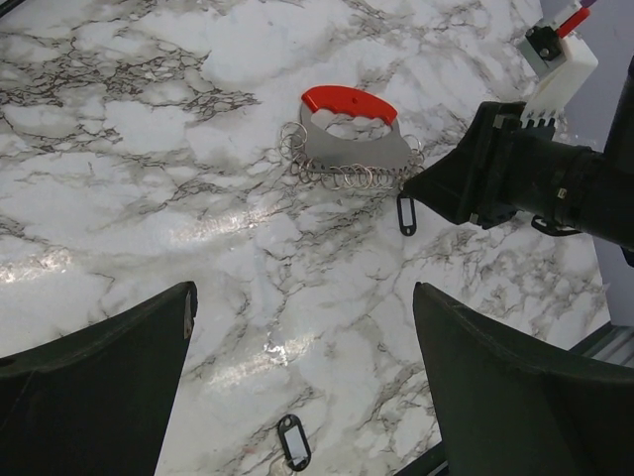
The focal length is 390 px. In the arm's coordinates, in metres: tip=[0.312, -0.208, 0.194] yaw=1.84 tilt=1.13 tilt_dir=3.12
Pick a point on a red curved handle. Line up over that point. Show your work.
Red curved handle: pixel (342, 99)
Where the gripper would land: (191, 300)
Offset right in the image ≈ 0.135 m
Offset up in the image ≈ 0.201 m
Image right, in the arm's axes = (cos(yaw), sin(yaw)) = (cos(1.84), sin(1.84)) = (-0.266, 0.964)
Image up, in the arm's axes = (-sin(yaw), cos(yaw)) = (-0.964, -0.266)
Move = offset right × image right + offset up × image up = 0.135 × (-0.266, 0.964) + 0.201 × (-0.964, -0.266) = (-0.230, 0.077) m
Goal = tip + move = (0.312, -0.208) + (-0.230, 0.077) = (0.082, -0.131) m
Length of the move = √((-0.230)² + 0.077²) = 0.243 m
Lined up already (within 0.02 m)? 0.243 ≥ 0.02, so no
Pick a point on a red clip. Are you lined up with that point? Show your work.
Red clip: pixel (576, 20)
Where the gripper would land: (191, 300)
Offset right in the image ≈ 0.193 m
Offset up in the image ≈ 0.182 m
Image right, in the arm's axes = (cos(yaw), sin(yaw)) = (cos(1.84), sin(1.84)) = (-0.266, 0.964)
Image up, in the arm's axes = (-sin(yaw), cos(yaw)) = (-0.964, -0.266)
Move = offset right × image right + offset up × image up = 0.193 × (-0.266, 0.964) + 0.182 × (-0.964, -0.266) = (-0.227, 0.138) m
Goal = tip + move = (0.312, -0.208) + (-0.227, 0.138) = (0.085, -0.070) m
Length of the move = √((-0.227)² + 0.138²) = 0.266 m
Lined up (within 0.02 m)? 0.266 ≥ 0.02, so no
